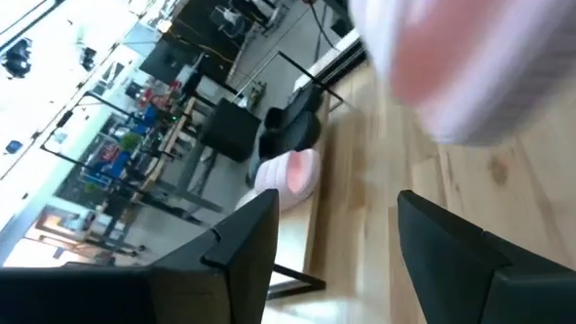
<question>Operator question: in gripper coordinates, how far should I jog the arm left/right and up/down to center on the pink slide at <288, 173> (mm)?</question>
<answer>Shift 54 millimeters to the left and 165 millimeters down.</answer>
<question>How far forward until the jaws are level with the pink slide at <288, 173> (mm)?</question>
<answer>Approx. 401 millimeters.</answer>
